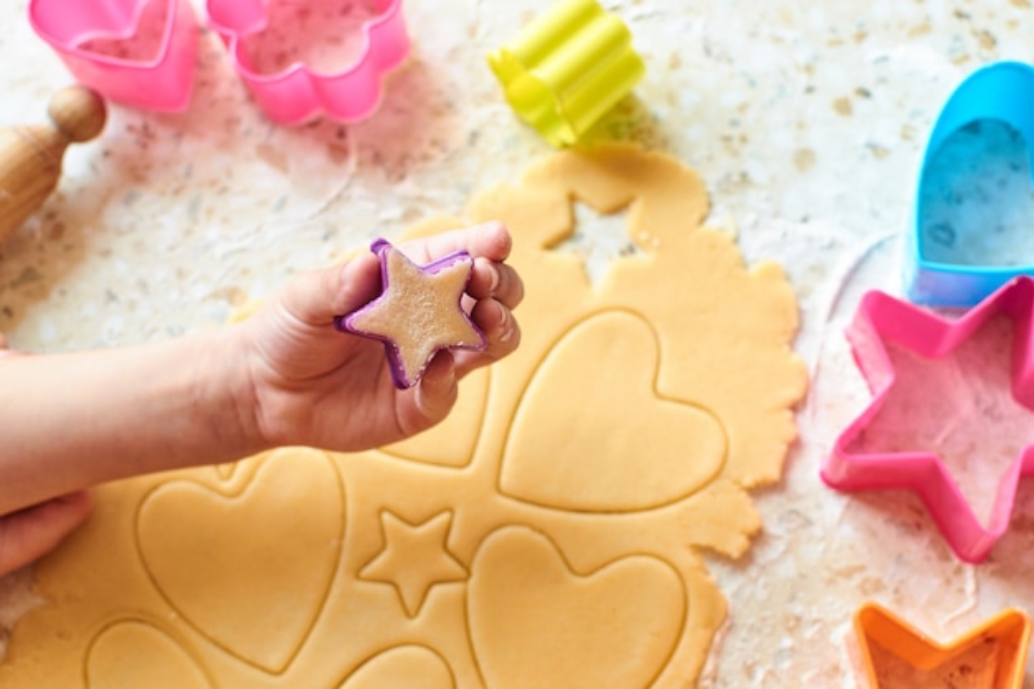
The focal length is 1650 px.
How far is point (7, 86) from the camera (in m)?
0.606
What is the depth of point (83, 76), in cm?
58.9
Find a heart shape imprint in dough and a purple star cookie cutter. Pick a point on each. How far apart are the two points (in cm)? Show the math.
Heart shape imprint in dough: at (608, 427), depth ≈ 54.3 cm
Purple star cookie cutter: at (413, 314), depth ≈ 43.7 cm
Difference in the image plane ≈ 6.8 cm
Depth difference = 54.3 - 43.7 = 10.6 cm
Distance = √(difference in the image plane² + depth difference²) = √(6.8² + 10.6²) = 12.6 cm
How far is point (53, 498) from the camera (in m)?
0.532
